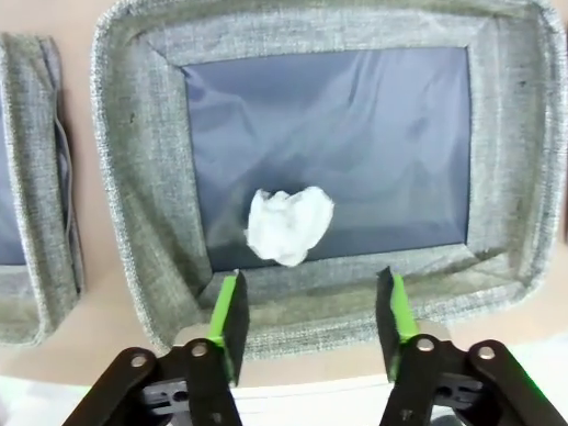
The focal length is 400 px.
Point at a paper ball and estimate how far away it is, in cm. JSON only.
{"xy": [287, 225], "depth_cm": 27.5}
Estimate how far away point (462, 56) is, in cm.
27.2
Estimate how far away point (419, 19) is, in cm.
25.6
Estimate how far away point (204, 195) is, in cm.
28.4
